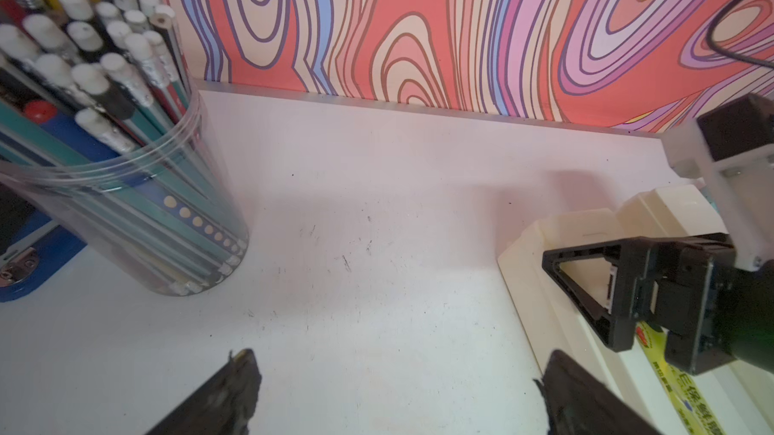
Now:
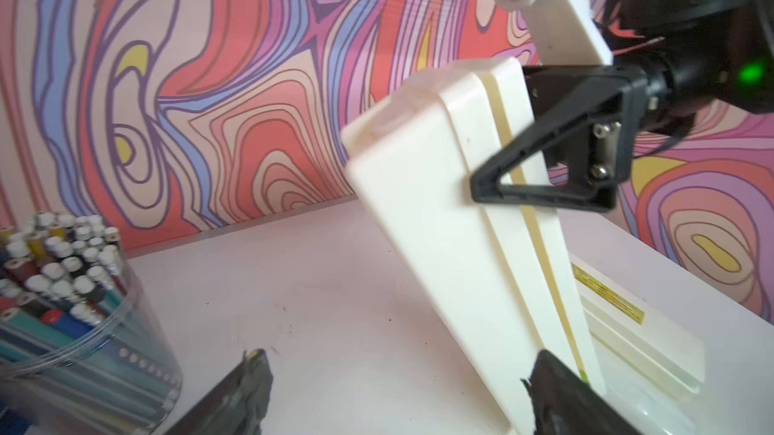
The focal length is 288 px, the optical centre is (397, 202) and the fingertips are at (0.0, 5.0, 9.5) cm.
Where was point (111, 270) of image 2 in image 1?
[147, 74]
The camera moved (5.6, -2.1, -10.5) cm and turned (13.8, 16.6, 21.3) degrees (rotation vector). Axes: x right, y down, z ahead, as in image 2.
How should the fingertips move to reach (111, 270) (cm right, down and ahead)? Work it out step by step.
Same point in image 1: (147, 74)
Lens distortion: small
With the camera's turn undone = (147, 74) rotated by (-13.8, -16.6, -21.3) degrees = (-67, 265)
Parallax in x = -67 - 111 = -178 px
Pixels from centre = -67 - 397 = -464 px
Depth = (focal length · move right - pixels from centre · move ahead) / parallax = (288 · 5.6 - (-464) · (-10.5)) / (-178) = (1612.8 - 4872) / (-178) = -3259.2 / (-178) = 18.3 cm
Right of the camera ≈ -18.3 cm
Down from the camera ≈ 4.0 cm
From the fingertips = (right, down, depth) - fingertips = (-18.3, 4.0, 18.3) - (0.0, 5.0, 9.5) = (-18.3, -1.0, 8.8) cm
Between the fingers? no
